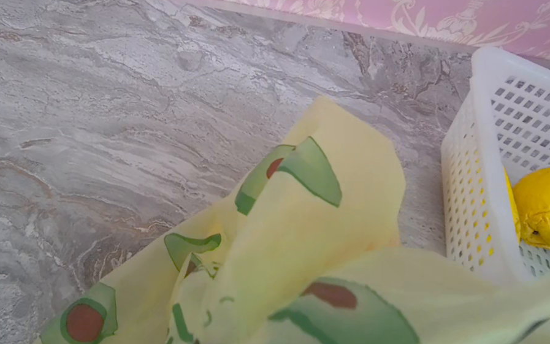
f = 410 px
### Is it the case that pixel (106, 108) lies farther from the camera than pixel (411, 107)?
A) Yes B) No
B)

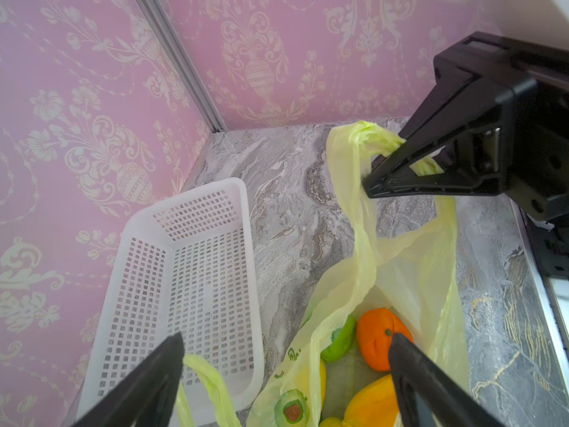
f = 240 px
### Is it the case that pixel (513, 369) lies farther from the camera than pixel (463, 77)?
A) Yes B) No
A)

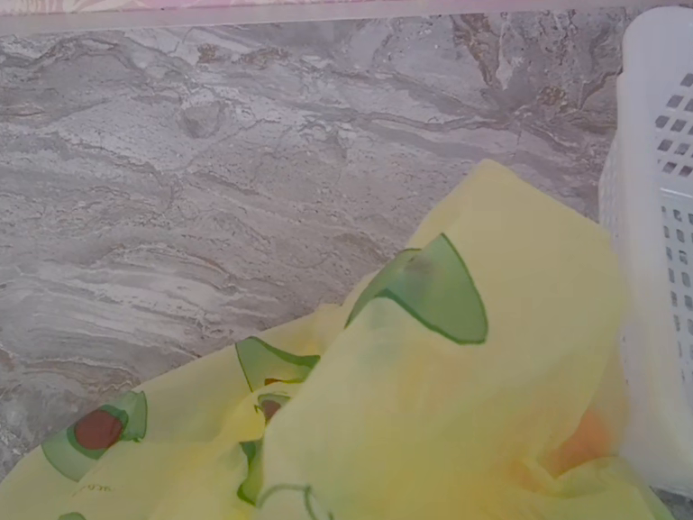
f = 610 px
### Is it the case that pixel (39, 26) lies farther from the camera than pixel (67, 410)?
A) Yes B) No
A)

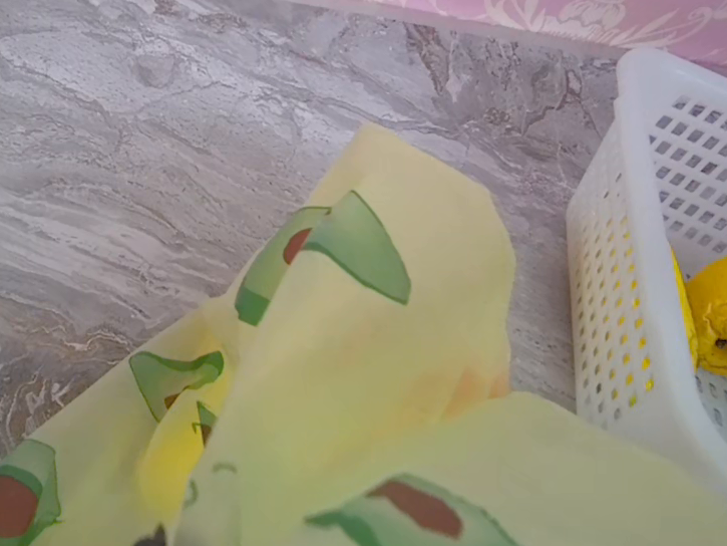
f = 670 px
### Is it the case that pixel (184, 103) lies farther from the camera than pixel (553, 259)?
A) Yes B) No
B)

